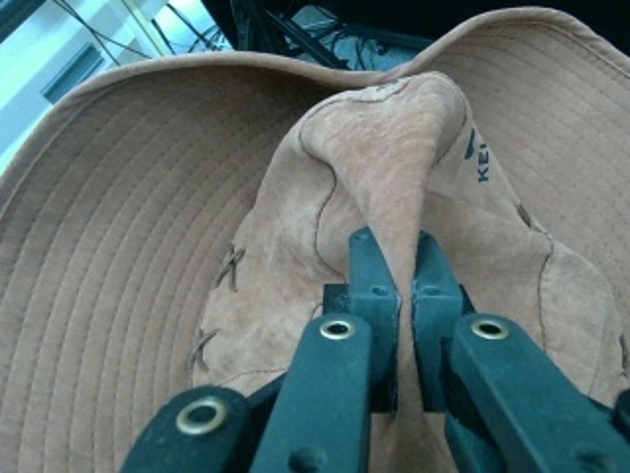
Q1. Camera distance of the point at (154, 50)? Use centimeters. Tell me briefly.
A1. The point at (154, 50) has a depth from the camera of 147.6 cm.

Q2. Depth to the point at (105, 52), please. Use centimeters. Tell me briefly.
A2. Along the camera's viewing axis, the point at (105, 52) is 133.6 cm out.

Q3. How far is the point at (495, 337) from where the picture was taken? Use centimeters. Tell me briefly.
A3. Measured from the camera, the point at (495, 337) is 6.8 cm away.

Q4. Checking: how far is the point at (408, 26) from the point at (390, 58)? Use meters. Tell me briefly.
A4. distance from the point at (408, 26) to the point at (390, 58) is roughly 0.176 m

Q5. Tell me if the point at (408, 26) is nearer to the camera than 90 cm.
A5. no

